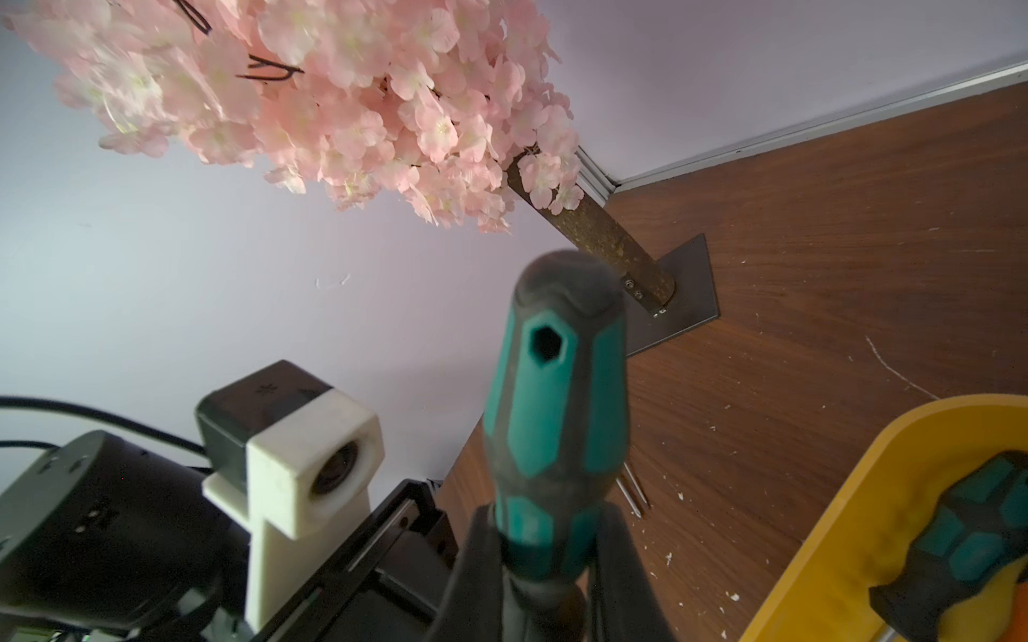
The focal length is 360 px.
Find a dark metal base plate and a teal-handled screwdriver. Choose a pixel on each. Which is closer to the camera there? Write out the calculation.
Dark metal base plate: at (687, 261), depth ≈ 48.8 cm
Teal-handled screwdriver: at (580, 435), depth ≈ 6.3 cm
Comparison: 6.3 < 48.8
Closer: teal-handled screwdriver
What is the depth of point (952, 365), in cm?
23.8
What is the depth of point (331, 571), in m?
0.14
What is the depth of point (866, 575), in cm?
20.0
